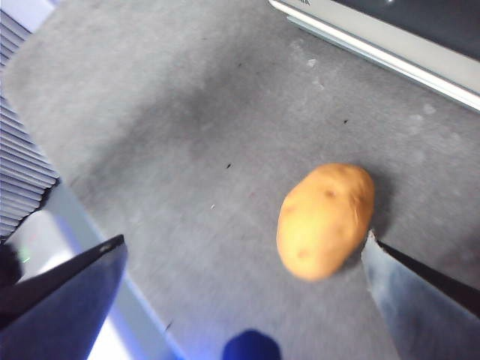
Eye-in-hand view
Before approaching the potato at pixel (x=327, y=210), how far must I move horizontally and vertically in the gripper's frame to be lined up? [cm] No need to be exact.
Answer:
Aligning the claw with the potato at pixel (x=327, y=210) in the tool frame takes 6 cm to the right and 4 cm down.
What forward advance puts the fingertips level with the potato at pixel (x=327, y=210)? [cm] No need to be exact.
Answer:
The potato at pixel (x=327, y=210): 10 cm.
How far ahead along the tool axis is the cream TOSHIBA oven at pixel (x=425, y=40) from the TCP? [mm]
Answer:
That'd be 146 mm.
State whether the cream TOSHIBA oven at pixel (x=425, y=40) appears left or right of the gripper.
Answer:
Right, no doubt.
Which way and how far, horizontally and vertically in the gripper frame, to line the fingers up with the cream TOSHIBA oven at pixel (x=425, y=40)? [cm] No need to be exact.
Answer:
The gripper should go 13 cm to the right and 8 cm up.
